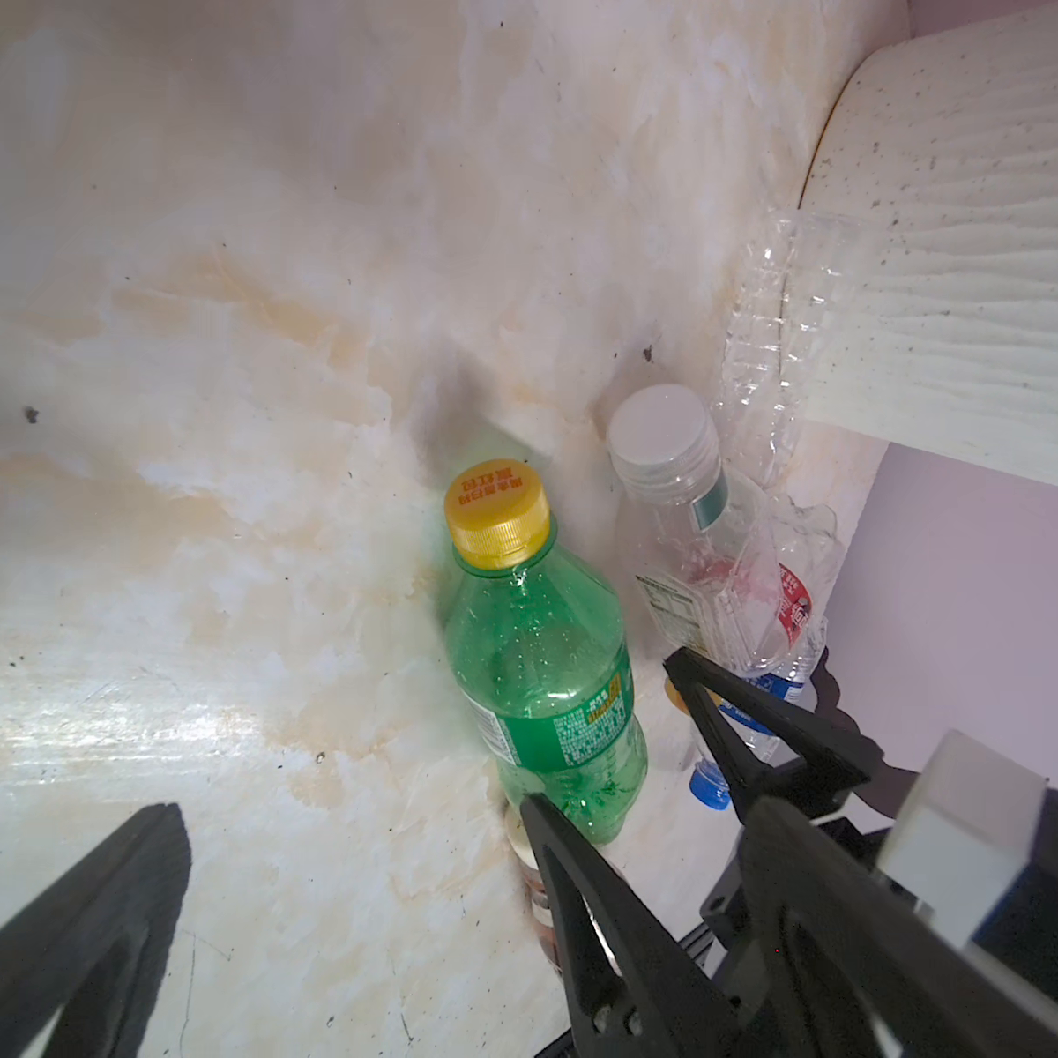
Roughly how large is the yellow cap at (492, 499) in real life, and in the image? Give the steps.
Actual size: about 2.9 cm
Endpoints: (481, 464), (514, 564)
Apparent size = sqrt((514 - 481)^2 + (564 - 464)^2) = 105 px
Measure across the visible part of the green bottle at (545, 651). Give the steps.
Actual size: about 5.8 cm
Endpoints: (453, 669), (624, 637)
Apparent size = sqrt((624 - 453)^2 + (669 - 637)^2) = 174 px
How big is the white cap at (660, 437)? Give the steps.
Actual size: about 4.5 cm
Endpoints: (643, 390), (684, 501)
Apparent size = sqrt((684 - 643)^2 + (501 - 390)^2) = 118 px
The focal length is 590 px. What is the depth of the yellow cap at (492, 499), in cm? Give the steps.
Distance = focal length * actual size / apparent size = 590 * 2.9 / 105 = 16.3 cm
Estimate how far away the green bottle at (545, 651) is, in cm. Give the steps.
Distance = focal length * actual size / apparent size = 590 * 5.8 / 174 = 19.7 cm
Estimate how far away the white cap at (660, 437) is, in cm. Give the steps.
Distance = focal length * actual size / apparent size = 590 * 4.5 / 118 = 22.5 cm
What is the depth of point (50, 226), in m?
0.111
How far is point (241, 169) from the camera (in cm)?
13.1
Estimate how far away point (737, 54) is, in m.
0.254
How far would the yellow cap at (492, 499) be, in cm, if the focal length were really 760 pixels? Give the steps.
Distance = focal length * actual size / apparent size = 760 * 2.9 / 105 = 21.0 cm
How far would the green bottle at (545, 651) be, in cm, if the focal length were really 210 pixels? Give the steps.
Distance = focal length * actual size / apparent size = 210 * 5.8 / 174 = 7.0 cm
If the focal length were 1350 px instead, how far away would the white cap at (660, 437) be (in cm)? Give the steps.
Distance = focal length * actual size / apparent size = 1350 * 4.5 / 118 = 51.5 cm
